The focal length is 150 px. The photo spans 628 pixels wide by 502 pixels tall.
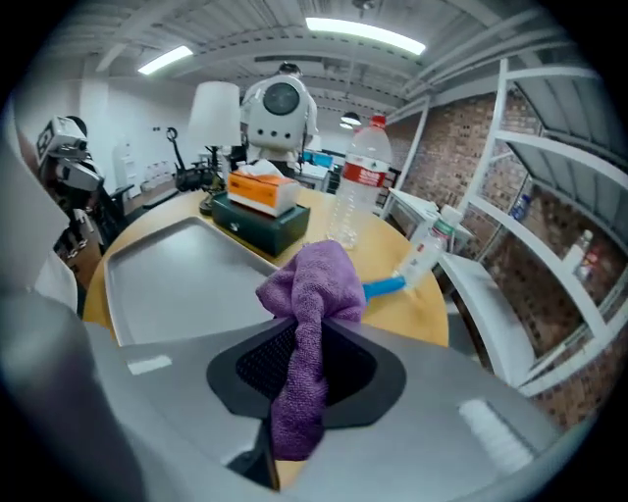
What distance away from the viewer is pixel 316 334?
0.09 metres

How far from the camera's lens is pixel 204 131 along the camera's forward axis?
26.3cm

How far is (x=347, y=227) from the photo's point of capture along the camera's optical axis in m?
0.38

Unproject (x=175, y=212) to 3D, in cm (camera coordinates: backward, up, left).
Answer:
(-39.8, 11.4, 47.4)

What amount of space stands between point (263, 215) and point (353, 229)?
229 mm

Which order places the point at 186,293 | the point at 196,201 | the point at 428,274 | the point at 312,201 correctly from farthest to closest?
1. the point at 312,201
2. the point at 196,201
3. the point at 428,274
4. the point at 186,293

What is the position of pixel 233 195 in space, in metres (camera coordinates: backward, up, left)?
(-0.336, 0.125, 0.198)

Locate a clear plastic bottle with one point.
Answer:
[358, 180]

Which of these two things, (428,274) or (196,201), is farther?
(196,201)

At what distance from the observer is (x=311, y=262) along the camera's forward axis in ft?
0.38

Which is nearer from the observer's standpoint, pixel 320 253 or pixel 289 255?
pixel 320 253

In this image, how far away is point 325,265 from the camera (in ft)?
0.38

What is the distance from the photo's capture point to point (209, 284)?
0.723ft

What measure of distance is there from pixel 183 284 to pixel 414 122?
4.07m

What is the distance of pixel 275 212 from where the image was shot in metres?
0.31

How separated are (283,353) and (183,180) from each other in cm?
226.9

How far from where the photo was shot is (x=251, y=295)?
0.736 ft

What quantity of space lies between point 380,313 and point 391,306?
0.118 feet
